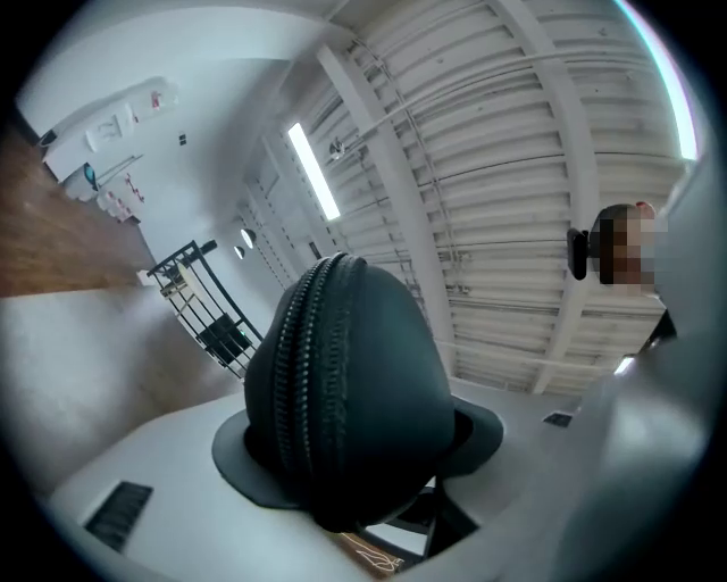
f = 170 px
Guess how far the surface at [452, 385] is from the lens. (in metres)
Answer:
2.892 m.
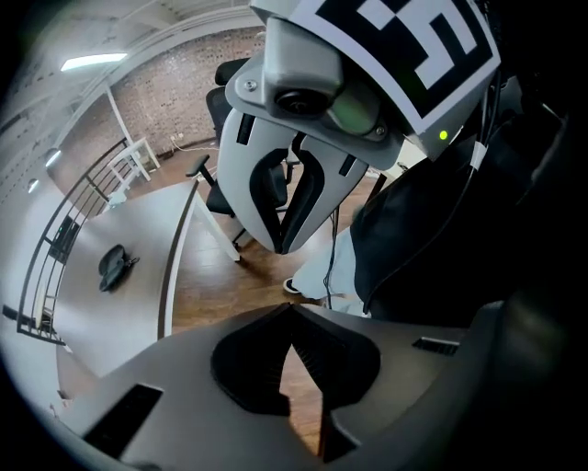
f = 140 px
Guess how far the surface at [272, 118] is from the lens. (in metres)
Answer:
0.077 m.
